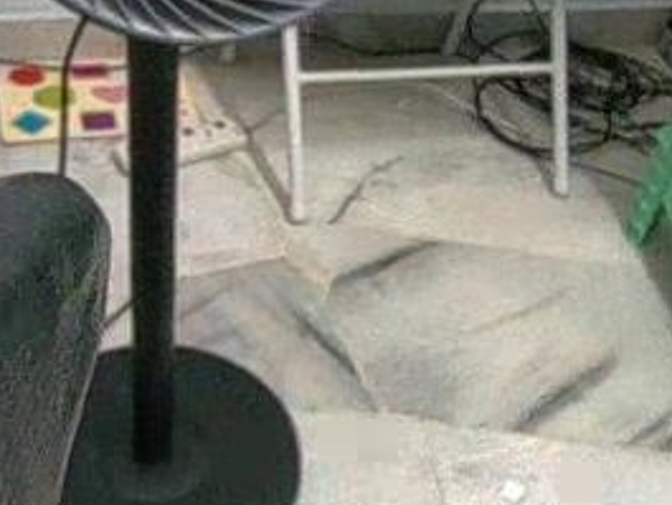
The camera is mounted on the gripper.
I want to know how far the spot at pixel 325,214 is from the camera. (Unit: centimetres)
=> Close to 133.6 centimetres.
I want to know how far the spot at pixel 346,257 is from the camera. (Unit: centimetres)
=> Close to 128.1 centimetres.
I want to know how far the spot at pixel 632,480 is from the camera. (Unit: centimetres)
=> Close to 109.7 centimetres.
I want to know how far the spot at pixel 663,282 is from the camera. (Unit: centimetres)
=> Close to 133.1 centimetres.
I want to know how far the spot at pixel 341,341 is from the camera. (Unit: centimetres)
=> Close to 118.2 centimetres.
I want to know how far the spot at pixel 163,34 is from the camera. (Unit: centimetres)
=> Close to 59.4 centimetres.
